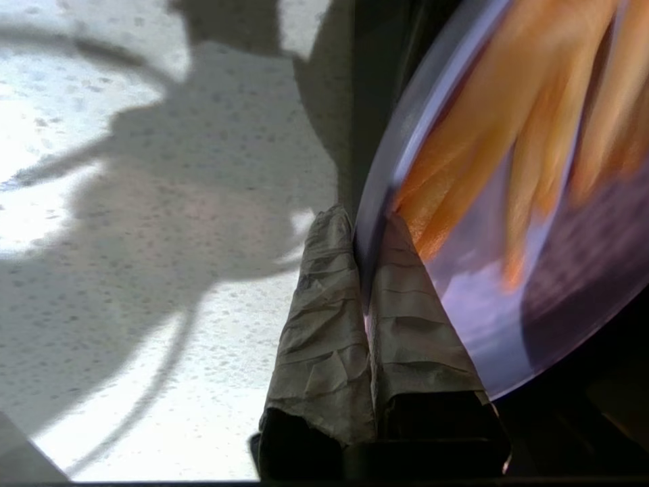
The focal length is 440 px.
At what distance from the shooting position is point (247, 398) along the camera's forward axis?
11.75 inches

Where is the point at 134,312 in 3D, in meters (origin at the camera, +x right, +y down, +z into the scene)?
(-0.094, 0.034, 0.215)

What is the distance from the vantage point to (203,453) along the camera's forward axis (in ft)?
1.029

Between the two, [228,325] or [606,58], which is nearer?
[606,58]

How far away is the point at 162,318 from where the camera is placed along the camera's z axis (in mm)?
226

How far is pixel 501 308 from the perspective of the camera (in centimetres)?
20.7

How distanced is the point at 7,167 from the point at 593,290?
0.265 metres

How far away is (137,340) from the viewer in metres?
0.227

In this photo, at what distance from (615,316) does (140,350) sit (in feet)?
0.875

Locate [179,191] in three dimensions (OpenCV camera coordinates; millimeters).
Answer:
(-63, -22, 188)

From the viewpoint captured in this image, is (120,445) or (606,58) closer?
(606,58)

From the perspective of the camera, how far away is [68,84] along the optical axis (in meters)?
0.146

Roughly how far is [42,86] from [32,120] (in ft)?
0.041

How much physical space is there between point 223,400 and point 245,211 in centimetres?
14.8

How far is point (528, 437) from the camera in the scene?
0.229 meters

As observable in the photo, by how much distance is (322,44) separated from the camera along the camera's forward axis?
0.177 meters
